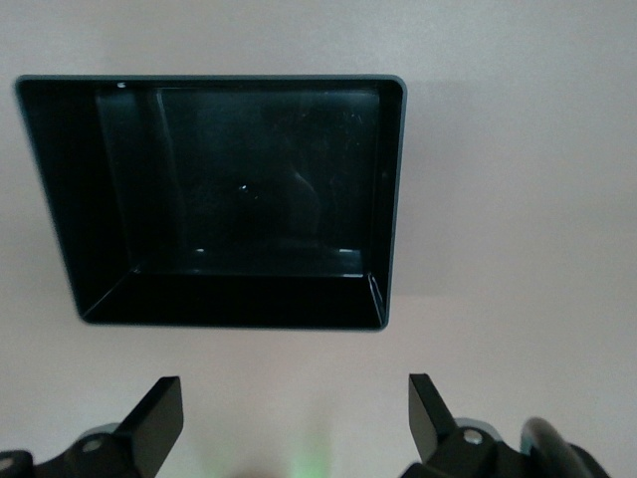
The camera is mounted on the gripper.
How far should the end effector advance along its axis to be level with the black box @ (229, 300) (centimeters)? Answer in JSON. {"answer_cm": 27.7}
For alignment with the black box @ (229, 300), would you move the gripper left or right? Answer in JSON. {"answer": "left"}
